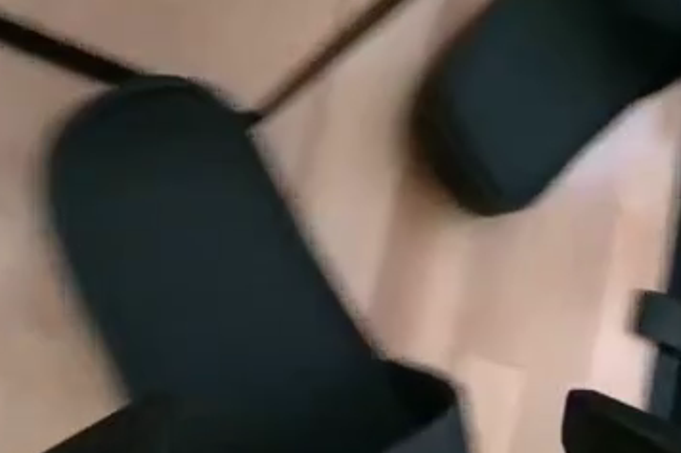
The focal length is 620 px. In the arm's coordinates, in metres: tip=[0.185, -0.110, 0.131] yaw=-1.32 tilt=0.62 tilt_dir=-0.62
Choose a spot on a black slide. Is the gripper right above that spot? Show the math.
Black slide: at (580, 41)
Where the gripper would land: (161, 366)
Gap right in the image ≈ 0.189 m
Gap up in the image ≈ 0.151 m
Image right, in the arm's axes = (cos(yaw), sin(yaw)) = (cos(-1.32), sin(-1.32)) = (0.248, -0.969)
Image up, in the arm's axes = (-sin(yaw), cos(yaw)) = (0.969, 0.248)
Move = gap right × image right + gap up × image up = 0.189 × (0.248, -0.969) + 0.151 × (0.969, 0.248) = (0.193, -0.146) m
Target = tip + move = (0.185, -0.110) + (0.193, -0.146) = (0.378, -0.256) m
Length of the move = √(0.193² + (-0.146)²) = 0.242 m
Lined up (within 0.02 m)? 0.242 ≥ 0.02, so no
